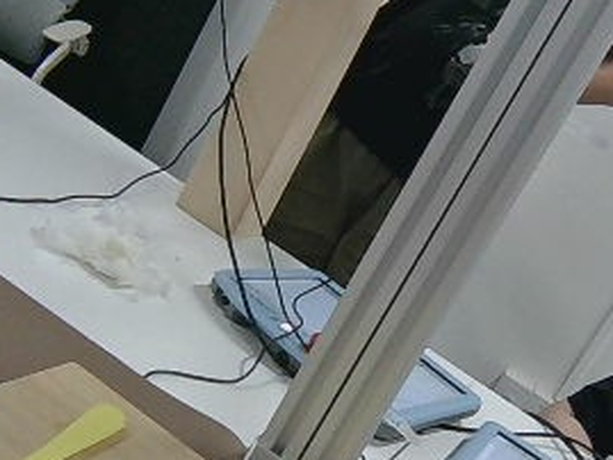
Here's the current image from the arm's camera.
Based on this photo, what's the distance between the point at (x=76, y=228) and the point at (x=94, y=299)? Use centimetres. 10.9 centimetres
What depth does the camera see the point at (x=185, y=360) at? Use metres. The point at (x=185, y=360) sits about 1.061 metres away.
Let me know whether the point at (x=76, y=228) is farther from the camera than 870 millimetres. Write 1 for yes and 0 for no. 1
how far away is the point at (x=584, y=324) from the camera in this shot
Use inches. Maybe 99.8 inches.
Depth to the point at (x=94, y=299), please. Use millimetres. Around 1091 millimetres.
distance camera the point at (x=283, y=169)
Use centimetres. Estimated at 143.9 centimetres.
